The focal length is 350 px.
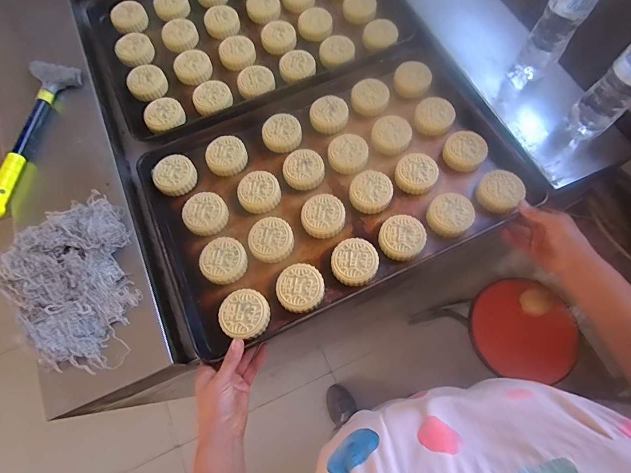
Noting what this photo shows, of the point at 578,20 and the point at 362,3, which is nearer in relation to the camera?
the point at 578,20

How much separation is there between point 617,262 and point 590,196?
6.39 inches

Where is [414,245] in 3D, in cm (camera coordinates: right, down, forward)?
(15.3, 1.4, 52.8)

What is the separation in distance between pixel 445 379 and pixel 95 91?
57.94 inches

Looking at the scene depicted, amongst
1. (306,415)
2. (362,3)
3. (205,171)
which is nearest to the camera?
(205,171)

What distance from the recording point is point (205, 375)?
458 mm

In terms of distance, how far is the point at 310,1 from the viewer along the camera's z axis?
760 mm

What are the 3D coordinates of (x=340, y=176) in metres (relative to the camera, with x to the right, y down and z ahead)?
(0.045, -0.106, 0.620)

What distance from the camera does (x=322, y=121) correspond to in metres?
0.64

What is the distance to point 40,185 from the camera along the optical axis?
60.3 centimetres

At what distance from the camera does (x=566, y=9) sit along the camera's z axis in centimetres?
52.1

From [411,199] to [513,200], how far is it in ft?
0.52

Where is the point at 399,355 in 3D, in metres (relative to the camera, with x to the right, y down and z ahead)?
(0.352, 0.497, 1.426)

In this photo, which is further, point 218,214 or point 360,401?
point 360,401

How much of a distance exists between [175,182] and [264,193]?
6.23 inches

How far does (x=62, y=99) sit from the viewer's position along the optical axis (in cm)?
67.4

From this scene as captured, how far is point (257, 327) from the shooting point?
494 mm

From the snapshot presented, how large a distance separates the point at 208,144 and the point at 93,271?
28.4 centimetres

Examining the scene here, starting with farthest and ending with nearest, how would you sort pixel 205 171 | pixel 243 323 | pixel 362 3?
pixel 362 3, pixel 205 171, pixel 243 323

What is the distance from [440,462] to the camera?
0.793ft

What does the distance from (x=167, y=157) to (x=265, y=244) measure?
0.26 meters

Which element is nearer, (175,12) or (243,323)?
(243,323)

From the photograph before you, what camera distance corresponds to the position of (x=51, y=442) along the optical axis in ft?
4.66
